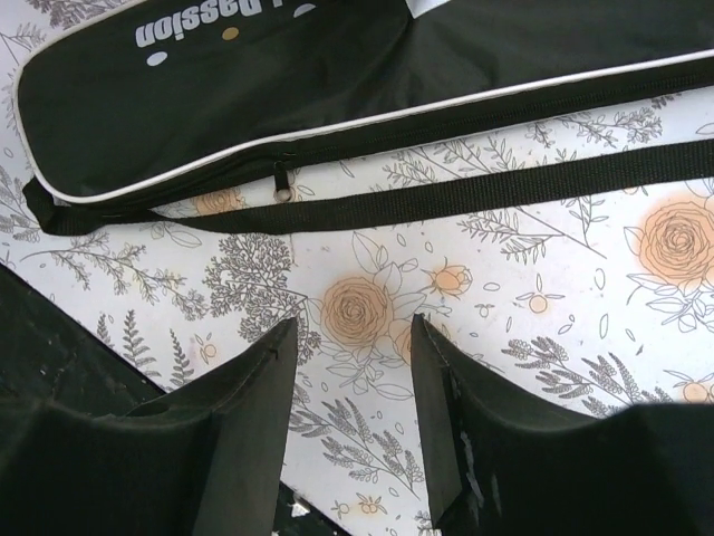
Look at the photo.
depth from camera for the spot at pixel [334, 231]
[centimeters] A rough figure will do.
I'd say 25 centimetres.
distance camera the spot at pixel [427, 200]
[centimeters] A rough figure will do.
That's 24 centimetres.
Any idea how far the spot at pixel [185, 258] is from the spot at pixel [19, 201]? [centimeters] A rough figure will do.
Looks like 12 centimetres.
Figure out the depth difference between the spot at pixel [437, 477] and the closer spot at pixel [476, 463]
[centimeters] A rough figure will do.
The spot at pixel [437, 477] sits 3 centimetres further back.
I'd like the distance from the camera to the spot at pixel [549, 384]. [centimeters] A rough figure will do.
23 centimetres from the camera.
